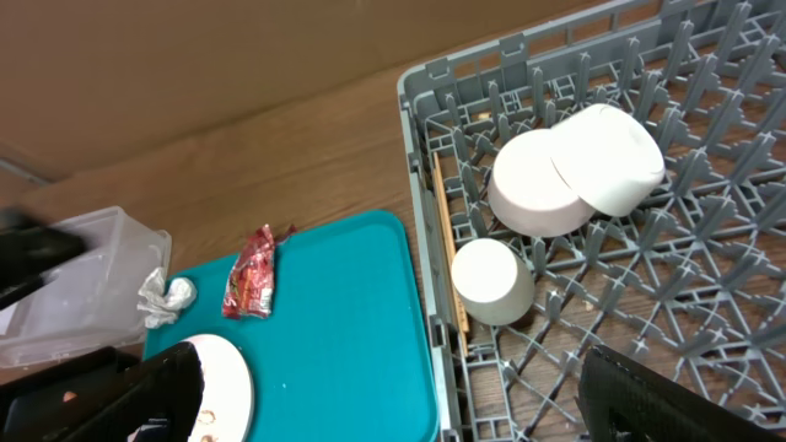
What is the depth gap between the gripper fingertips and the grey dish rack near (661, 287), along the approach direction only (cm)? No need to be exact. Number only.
25
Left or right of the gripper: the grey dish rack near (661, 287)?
right
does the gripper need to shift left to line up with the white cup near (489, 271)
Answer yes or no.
No
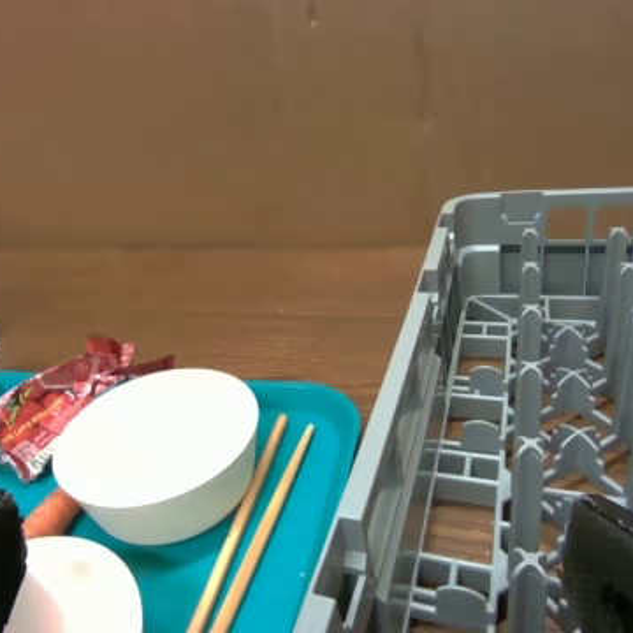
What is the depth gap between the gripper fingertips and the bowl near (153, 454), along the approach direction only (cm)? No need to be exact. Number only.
19
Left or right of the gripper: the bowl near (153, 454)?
left
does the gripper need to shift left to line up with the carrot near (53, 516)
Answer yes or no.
Yes
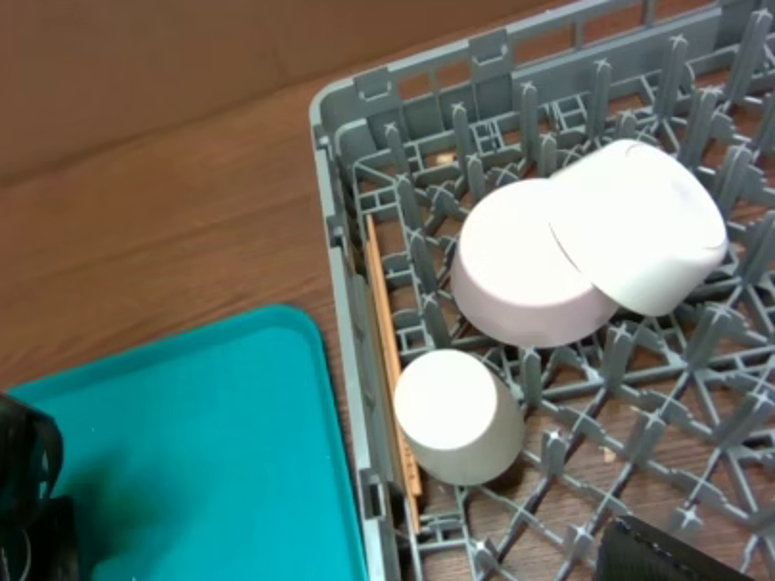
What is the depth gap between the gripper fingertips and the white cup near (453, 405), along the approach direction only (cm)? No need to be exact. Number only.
22
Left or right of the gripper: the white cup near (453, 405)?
right
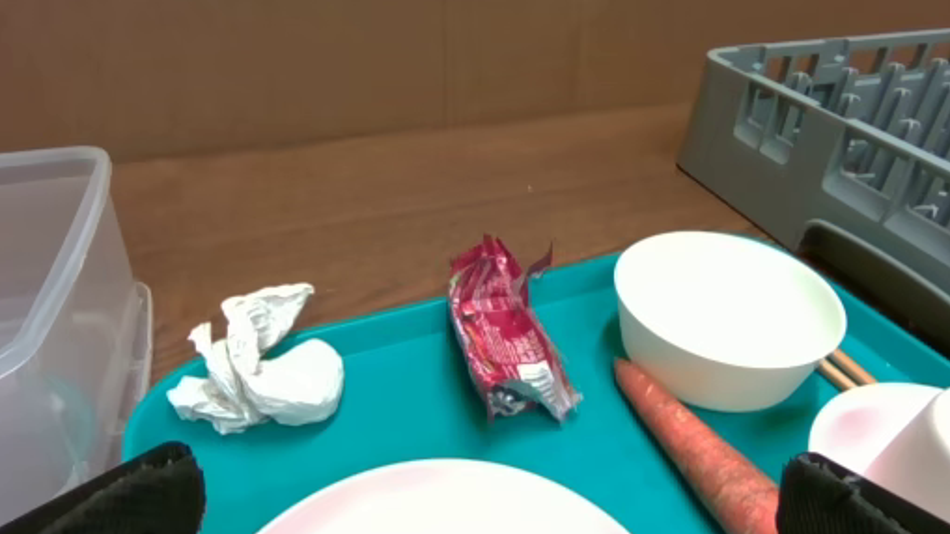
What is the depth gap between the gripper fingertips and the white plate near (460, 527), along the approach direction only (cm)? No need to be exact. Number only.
11
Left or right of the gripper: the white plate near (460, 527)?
left
